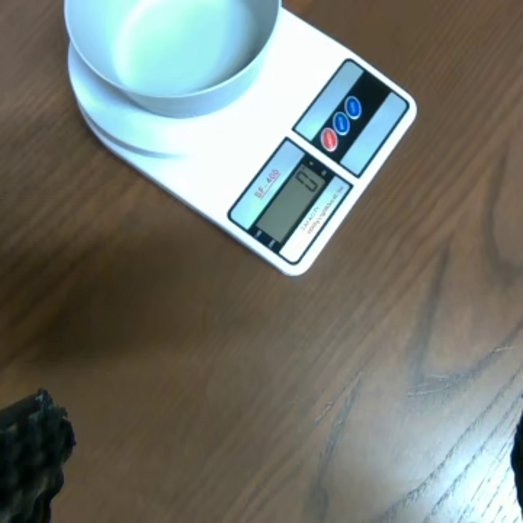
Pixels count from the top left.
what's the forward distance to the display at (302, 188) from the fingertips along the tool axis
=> about 22.8cm
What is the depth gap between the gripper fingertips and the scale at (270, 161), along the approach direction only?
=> about 23.4cm
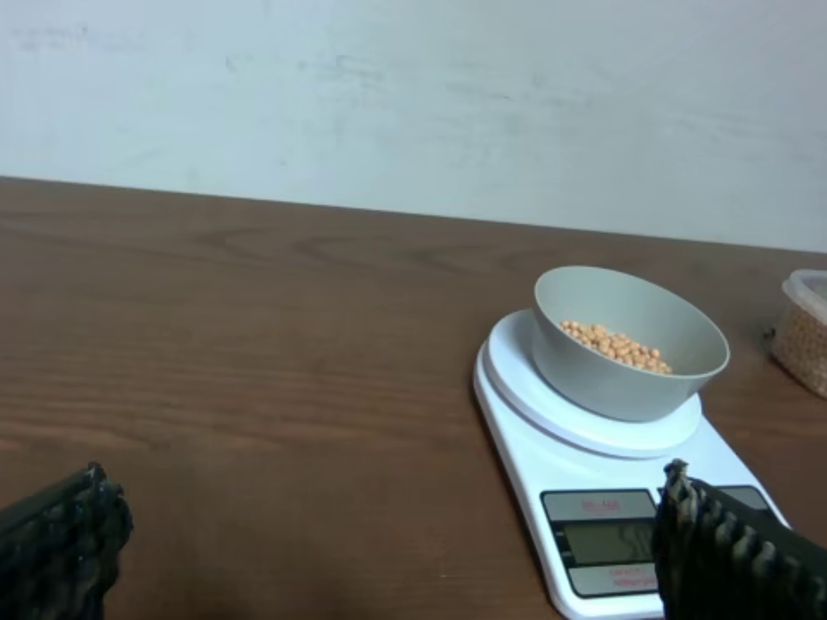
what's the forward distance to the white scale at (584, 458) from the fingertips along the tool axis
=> about 17.6cm
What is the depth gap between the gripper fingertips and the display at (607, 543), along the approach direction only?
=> about 12.7cm
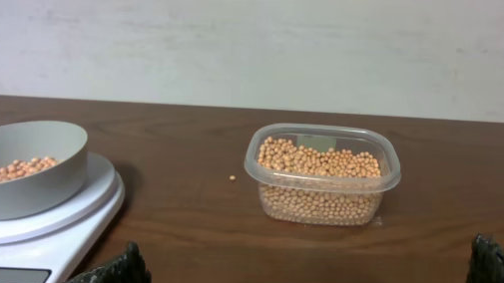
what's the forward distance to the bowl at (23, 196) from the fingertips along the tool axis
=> about 15.3cm
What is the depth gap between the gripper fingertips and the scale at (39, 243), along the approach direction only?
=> about 15.1cm
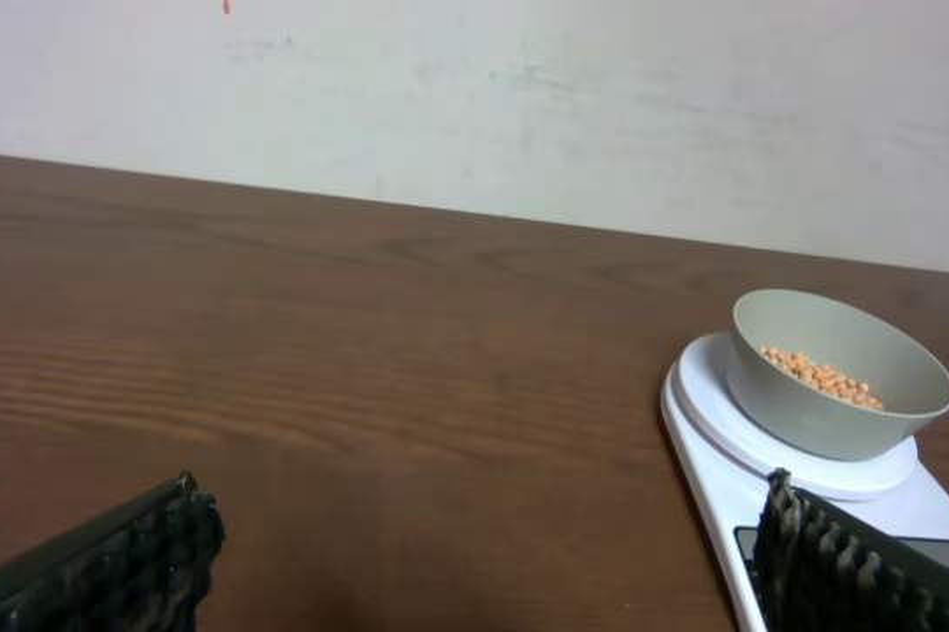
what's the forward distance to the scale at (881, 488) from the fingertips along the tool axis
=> about 16.0cm
